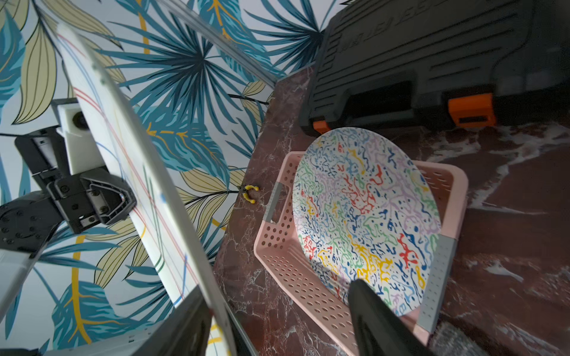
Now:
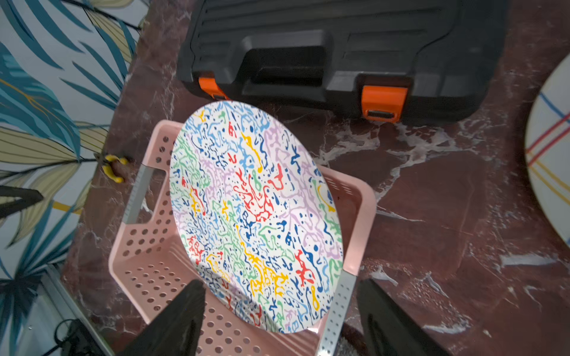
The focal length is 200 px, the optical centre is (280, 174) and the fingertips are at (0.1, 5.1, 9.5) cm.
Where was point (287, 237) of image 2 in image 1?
[389, 224]
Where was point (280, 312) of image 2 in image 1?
[387, 298]
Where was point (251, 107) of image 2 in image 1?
[355, 128]
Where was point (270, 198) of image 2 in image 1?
[372, 193]
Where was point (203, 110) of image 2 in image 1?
[320, 138]
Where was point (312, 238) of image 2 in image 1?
[411, 221]
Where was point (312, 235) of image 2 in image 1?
[411, 218]
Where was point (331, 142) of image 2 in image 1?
[427, 152]
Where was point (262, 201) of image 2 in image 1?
[366, 197]
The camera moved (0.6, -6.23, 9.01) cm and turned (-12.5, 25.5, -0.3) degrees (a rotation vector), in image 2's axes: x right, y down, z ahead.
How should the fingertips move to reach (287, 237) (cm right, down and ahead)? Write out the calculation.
Same point in image 1: (389, 224)
Lens distortion: small
Corrected for the turn = (389, 224) rotated by (12.5, -25.5, 0.3) degrees = (289, 176)
Disparity in y = 176 - 237 = -61 px
Pixels from centre = 176 - 174 = 2 px
Depth = (focal length × move down - pixels from centre × move ahead) / disparity = (200 × (-6.23) - 2 × 9.01) / (-61) = (-1246 - 18.02) / (-61) = -1264.02 / (-61) = 20.7 cm
Right of the camera ≈ 0.8 cm
Down from the camera ≈ 6.1 cm
Offset = (right, down, depth) - fingertips = (0.8, 6.1, 20.7) - (0.1, 5.1, 9.5) = (0.7, 1.0, 11.2) cm
Between the fingers? no
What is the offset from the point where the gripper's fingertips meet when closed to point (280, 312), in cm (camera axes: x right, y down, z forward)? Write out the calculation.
Same point in image 1: (387, 298)
Lens distortion: small
Corrected for the turn = (387, 298) rotated by (12.5, -25.5, 0.3) degrees = (284, 234)
Disparity in y = 234 - 312 = -78 px
Pixels from centre = 234 - 174 = 60 px
Depth = (focal length × move down - pixels from centre × move ahead) / disparity = (200 × (-6.23) - 60 × 9.01) / (-78) = (-1246 - 540.6) / (-78) = -1786.6 / (-78) = 22.9 cm
Right of the camera ≈ 0.1 cm
Down from the camera ≈ 14.7 cm
Offset = (right, down, depth) - fingertips = (0.1, 14.7, 22.9) - (0.1, 5.1, 9.5) = (0.0, 9.6, 13.4) cm
Between the fingers? no
